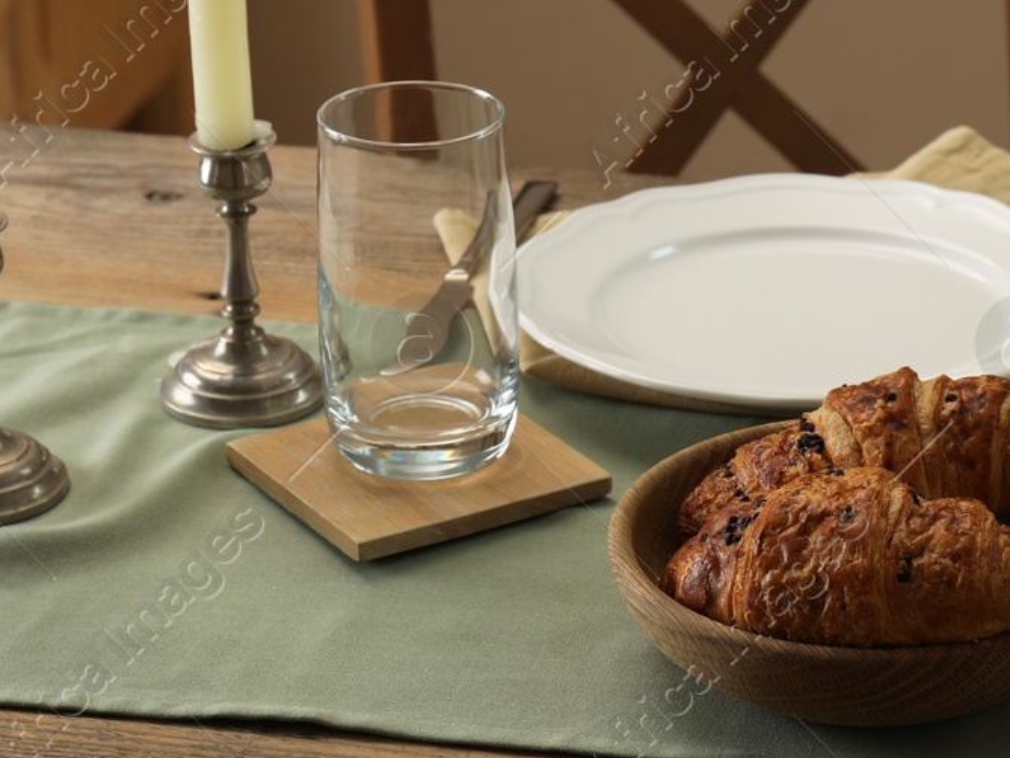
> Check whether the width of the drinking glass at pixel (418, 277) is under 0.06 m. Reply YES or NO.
NO
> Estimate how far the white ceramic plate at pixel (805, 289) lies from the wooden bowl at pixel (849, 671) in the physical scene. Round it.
roughly 0.4 m
